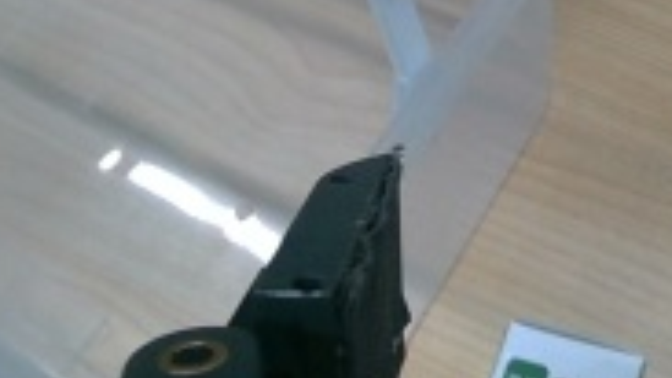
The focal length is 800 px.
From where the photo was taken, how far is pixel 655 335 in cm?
23.6

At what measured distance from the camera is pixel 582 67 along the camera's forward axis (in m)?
0.288

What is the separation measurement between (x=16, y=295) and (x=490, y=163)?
0.548 ft

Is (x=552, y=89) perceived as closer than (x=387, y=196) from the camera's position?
No

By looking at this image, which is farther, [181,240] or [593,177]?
[181,240]

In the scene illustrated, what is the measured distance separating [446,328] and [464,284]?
1.6 centimetres

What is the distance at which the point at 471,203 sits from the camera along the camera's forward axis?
0.848 feet

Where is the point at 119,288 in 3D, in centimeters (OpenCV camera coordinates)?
(-7.0, 3.3, 28.9)

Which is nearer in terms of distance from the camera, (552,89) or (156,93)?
(552,89)

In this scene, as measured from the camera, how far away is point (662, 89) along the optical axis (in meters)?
0.275

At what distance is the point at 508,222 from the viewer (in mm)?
266

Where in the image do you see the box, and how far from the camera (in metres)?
(178,1), 0.346 metres

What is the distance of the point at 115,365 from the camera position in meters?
0.276

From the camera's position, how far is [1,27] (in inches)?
14.17

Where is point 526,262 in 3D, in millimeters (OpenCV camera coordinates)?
(64, 24, 258)

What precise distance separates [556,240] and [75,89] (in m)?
0.196

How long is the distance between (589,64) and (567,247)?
0.249 ft

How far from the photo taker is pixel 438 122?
0.591ft
